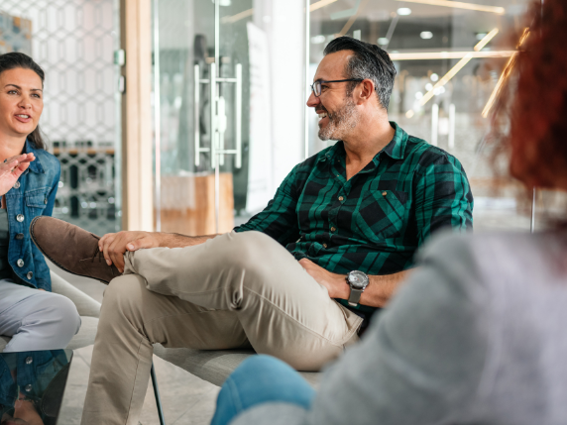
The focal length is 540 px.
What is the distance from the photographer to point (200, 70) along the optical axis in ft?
11.6

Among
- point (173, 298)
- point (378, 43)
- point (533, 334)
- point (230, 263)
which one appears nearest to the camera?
point (533, 334)

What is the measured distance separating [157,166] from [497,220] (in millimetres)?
2150

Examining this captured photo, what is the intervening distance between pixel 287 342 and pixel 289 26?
8.04ft

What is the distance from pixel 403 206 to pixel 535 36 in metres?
1.01

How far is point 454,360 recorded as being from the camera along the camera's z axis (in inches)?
15.9

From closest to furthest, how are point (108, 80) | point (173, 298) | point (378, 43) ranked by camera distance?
point (173, 298)
point (378, 43)
point (108, 80)

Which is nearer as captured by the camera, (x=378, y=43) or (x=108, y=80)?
(x=378, y=43)

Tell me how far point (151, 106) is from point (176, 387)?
204cm

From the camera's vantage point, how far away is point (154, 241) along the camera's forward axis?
146cm

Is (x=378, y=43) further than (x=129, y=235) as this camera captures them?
Yes

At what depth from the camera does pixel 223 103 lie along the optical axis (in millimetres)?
3471

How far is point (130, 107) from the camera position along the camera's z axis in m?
3.40

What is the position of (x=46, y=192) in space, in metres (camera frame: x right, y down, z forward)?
(-0.80, -0.07, 1.80)

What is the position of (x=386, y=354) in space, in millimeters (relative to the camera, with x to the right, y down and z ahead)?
(81, 112, 435)

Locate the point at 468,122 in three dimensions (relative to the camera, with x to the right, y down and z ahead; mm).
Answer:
(1182, -578, 3544)

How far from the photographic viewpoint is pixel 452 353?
40 centimetres

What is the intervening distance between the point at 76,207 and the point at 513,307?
14.6 ft

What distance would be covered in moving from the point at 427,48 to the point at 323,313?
2.66 m

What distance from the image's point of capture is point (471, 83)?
131 inches

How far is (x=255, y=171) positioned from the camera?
11.4ft

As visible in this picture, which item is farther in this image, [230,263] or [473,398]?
[230,263]

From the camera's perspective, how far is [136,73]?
3391mm
